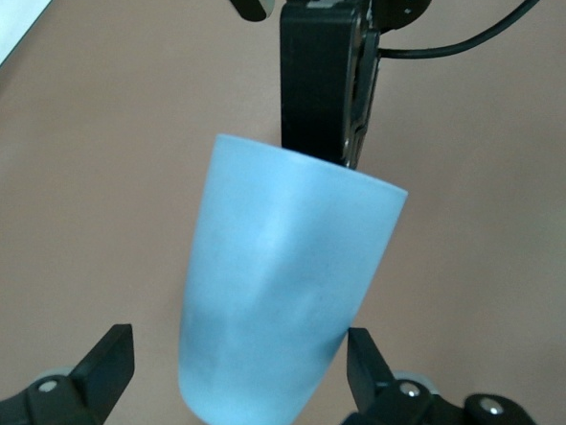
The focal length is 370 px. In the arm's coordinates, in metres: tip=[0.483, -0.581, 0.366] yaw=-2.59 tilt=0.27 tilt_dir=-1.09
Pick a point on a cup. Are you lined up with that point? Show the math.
Cup: at (284, 281)
Where the gripper would land: (239, 349)
Offset right in the picture ~ 0.018 m
Offset up in the picture ~ 0.029 m
Picture right, in the arm's axes = (cos(yaw), sin(yaw)) = (cos(-2.59), sin(-2.59)) = (-0.852, -0.524)
Picture up, in the arm's axes = (-sin(yaw), cos(yaw)) = (0.524, -0.852)
Move = offset right * picture right + offset up * picture up = 0.018 * (-0.852, -0.524) + 0.029 * (0.524, -0.852) = (0.000, -0.034) m
Target = tip + move = (0.483, -0.581) + (0.000, -0.034) = (0.483, -0.615) m
Length of the move = sqrt(0.000**2 + (-0.034)**2) = 0.034 m
Lined up (within 0.02 m)? 0.034 >= 0.02, so no
